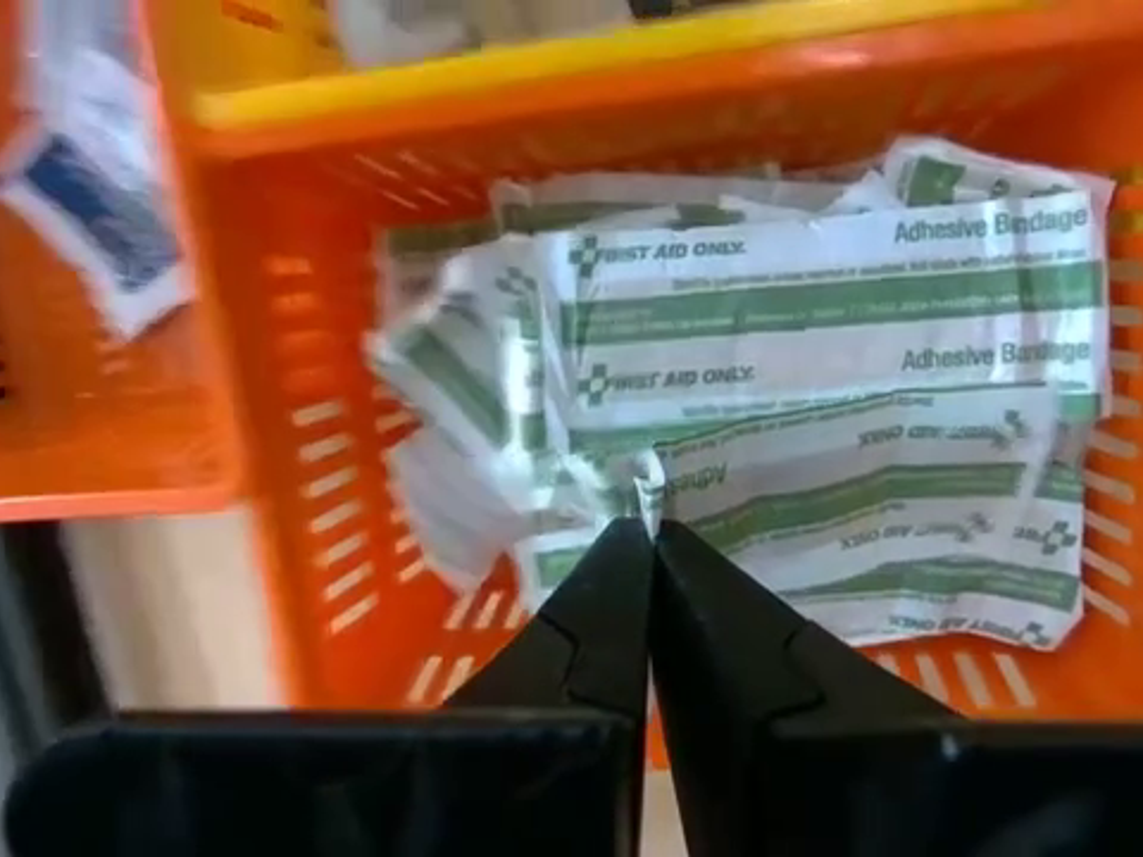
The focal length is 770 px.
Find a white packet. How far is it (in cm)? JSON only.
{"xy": [853, 491], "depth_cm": 12.5}
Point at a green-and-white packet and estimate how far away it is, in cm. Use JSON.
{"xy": [715, 324], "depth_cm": 12.0}
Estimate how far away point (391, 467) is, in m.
0.161
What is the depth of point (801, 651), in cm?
6.8
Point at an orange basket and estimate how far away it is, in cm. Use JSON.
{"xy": [1096, 84], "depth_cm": 11.2}
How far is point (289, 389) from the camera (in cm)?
14.2
